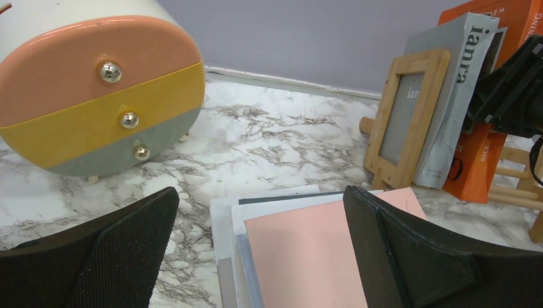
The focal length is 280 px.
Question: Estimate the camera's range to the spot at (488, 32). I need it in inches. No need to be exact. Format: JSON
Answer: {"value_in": 13}

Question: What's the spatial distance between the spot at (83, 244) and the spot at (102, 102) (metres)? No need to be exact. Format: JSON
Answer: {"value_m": 0.28}

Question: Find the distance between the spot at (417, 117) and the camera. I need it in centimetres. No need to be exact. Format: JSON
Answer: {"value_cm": 38}

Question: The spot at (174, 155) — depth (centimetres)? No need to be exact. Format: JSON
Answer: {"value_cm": 48}

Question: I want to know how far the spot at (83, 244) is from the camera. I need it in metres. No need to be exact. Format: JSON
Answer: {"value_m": 0.08}

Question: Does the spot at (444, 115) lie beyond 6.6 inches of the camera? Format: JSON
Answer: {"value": true}

